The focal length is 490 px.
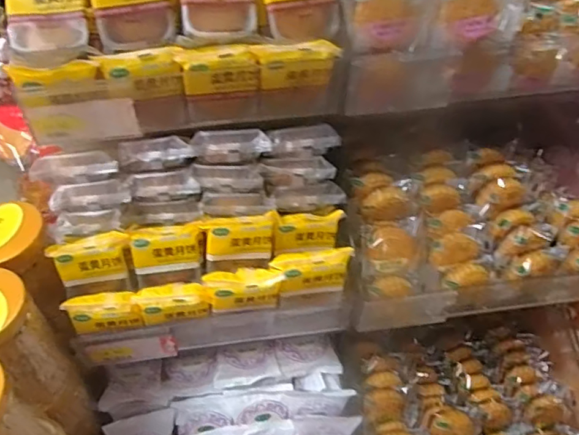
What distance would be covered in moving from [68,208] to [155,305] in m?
0.134

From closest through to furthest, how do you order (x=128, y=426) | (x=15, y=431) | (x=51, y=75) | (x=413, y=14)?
(x=15, y=431), (x=51, y=75), (x=413, y=14), (x=128, y=426)

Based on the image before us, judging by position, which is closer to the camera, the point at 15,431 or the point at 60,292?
the point at 15,431

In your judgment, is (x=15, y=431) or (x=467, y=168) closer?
(x=15, y=431)

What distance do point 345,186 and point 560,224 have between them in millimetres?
238

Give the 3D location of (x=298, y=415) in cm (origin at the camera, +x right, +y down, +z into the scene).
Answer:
(0.9, 24.0, 58.6)

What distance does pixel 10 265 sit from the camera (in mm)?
443

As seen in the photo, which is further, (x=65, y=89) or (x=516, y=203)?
(x=516, y=203)

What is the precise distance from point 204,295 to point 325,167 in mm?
179

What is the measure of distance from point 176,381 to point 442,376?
36.8 cm

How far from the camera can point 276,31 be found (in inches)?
17.22

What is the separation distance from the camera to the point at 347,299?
54.5 centimetres

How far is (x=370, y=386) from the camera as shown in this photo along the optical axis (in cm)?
61.7

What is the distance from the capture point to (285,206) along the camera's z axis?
1.711 feet

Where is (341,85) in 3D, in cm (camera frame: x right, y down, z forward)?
(4.7, -12.2, 46.9)

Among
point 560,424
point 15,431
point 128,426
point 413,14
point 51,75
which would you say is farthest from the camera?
point 560,424

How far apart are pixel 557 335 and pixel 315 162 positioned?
45.3 centimetres

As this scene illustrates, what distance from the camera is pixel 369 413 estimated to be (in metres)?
0.610

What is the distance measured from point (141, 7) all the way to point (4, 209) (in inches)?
9.38

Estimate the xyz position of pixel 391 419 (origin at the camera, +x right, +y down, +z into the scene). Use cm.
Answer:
(12.5, 25.1, 60.8)

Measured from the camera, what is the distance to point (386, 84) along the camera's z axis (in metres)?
0.477

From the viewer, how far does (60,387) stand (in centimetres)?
49.2

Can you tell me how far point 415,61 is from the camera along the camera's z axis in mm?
466
